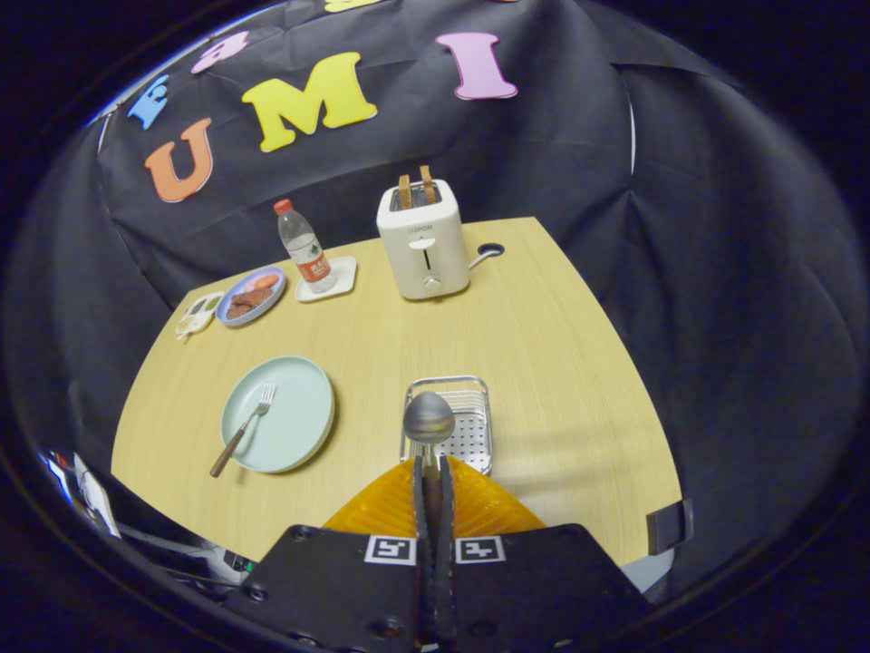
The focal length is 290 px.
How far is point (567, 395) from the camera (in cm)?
32.5
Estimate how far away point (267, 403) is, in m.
0.379
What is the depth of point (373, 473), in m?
0.289
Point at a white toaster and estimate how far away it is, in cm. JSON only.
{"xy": [421, 234], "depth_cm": 38.6}
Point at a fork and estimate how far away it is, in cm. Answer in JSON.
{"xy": [268, 386], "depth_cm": 40.0}
